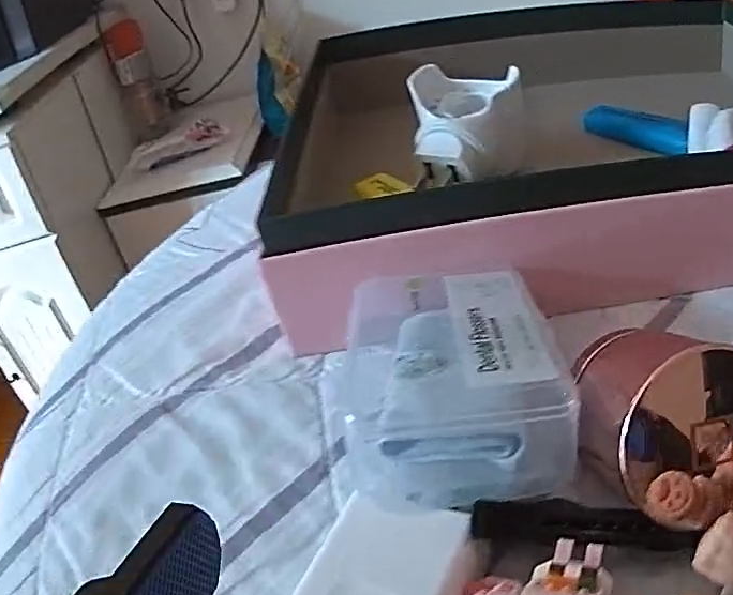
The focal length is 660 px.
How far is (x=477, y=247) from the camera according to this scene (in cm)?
22.2

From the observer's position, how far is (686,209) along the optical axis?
0.688ft

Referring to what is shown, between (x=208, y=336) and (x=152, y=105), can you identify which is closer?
(x=208, y=336)

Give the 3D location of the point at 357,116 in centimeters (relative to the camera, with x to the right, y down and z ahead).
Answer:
(-0.8, -11.8, 42.0)

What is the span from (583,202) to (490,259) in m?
0.037

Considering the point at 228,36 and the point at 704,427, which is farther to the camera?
the point at 228,36

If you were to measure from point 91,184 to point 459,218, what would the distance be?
1075mm

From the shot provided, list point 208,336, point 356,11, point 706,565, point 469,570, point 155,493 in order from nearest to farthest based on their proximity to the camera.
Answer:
point 706,565
point 469,570
point 155,493
point 208,336
point 356,11

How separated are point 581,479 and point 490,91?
198mm

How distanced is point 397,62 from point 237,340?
232 mm

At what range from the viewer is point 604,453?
145mm

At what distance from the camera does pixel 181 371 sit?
25.5 centimetres

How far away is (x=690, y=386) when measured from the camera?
13.3 centimetres

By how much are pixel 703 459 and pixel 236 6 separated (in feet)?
4.448

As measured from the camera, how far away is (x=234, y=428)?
0.224 metres

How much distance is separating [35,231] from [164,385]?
2.914 ft

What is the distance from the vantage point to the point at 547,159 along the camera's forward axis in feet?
1.071

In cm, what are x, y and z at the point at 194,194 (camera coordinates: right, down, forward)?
(-30.2, -17.8, 111.5)

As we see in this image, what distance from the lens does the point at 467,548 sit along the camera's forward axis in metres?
0.151

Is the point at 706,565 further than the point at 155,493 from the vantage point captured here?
No

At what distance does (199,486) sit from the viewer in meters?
0.206

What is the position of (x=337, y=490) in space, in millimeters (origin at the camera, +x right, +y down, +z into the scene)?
(-10, 58, 195)

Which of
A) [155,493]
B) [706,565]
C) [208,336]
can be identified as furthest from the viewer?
[208,336]
